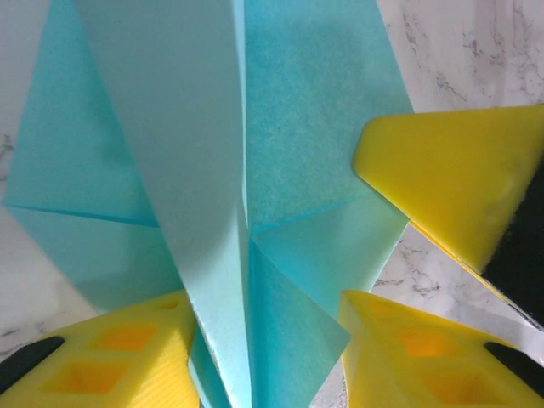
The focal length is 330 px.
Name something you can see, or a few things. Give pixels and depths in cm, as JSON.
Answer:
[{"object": "folded paper", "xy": [306, 127], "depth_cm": 10.2}]

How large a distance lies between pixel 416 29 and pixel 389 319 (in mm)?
124

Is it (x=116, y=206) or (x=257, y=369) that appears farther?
(x=257, y=369)

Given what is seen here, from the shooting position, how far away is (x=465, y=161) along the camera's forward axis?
0.069m

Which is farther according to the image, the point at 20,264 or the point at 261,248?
the point at 261,248

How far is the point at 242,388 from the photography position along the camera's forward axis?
0.101 m

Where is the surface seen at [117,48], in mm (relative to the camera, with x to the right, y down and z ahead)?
(-36, -36, 77)

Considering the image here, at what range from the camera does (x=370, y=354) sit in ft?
0.217

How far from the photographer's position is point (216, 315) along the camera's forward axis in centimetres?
8.8

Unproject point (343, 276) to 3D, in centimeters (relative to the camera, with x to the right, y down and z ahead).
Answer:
(2.4, 2.4, 10.8)

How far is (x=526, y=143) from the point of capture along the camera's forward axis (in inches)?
2.41

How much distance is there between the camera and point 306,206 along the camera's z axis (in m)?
0.103

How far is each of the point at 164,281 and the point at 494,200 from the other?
8.1 cm

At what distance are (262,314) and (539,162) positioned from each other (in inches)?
3.03

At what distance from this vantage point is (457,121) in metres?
0.070

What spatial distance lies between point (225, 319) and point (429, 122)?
2.82 inches

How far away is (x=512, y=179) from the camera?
0.206 feet
